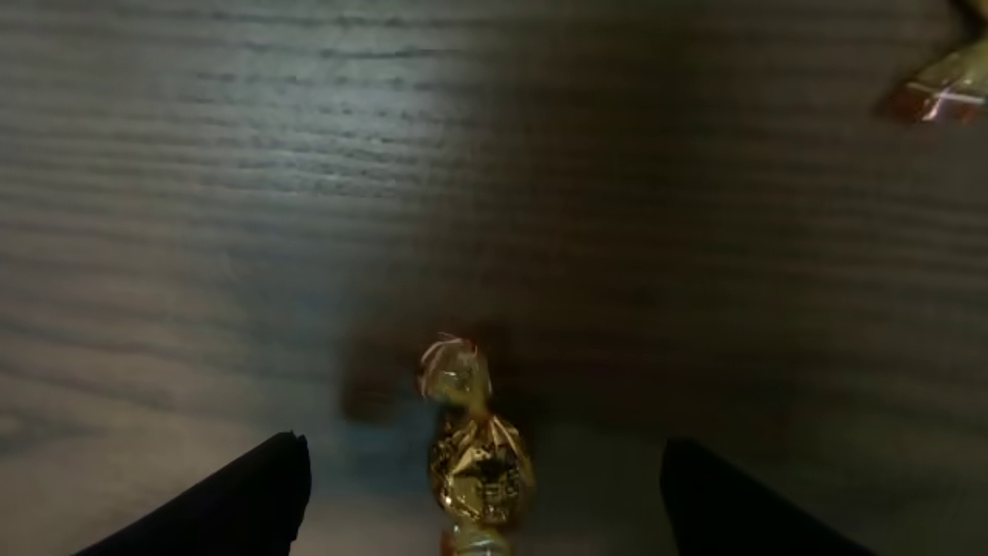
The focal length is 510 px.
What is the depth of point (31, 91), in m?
0.095
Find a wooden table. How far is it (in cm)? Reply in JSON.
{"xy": [232, 184], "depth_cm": 9.9}
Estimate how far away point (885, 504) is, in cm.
11.5
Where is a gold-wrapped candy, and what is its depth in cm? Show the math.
Position in the image: (474, 453)
Edge pixels: (429, 453), (521, 438)
Size in pixels = √((521 − 429)² + (453 − 438)²) = 93 px
Physical size ≈ 2.0 cm
Depth = focal length × physical size / size in pixels = 510 × 2.0 / 93 = 11.0 cm
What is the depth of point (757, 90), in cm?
9.1
